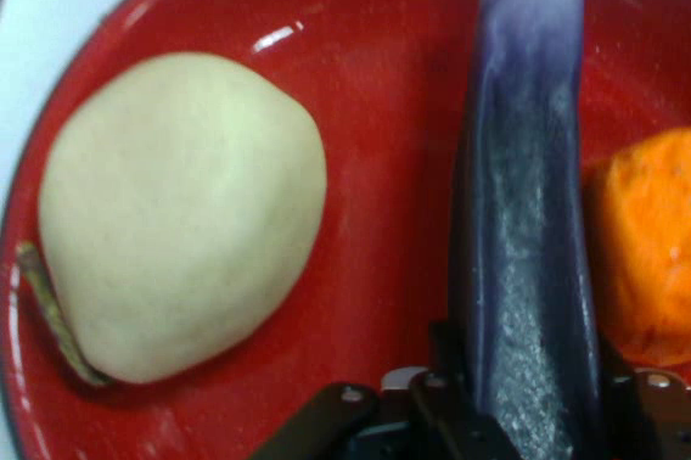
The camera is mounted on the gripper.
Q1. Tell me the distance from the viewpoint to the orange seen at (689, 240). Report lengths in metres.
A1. ~0.183 m

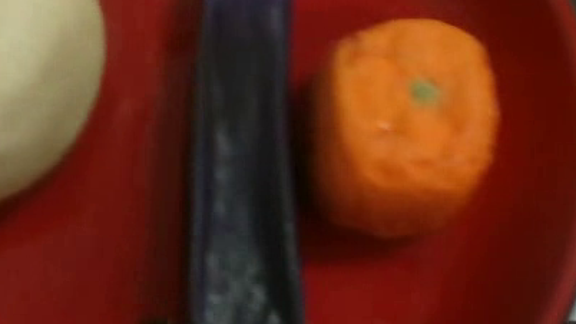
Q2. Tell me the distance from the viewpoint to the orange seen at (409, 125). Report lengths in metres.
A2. ~0.242 m

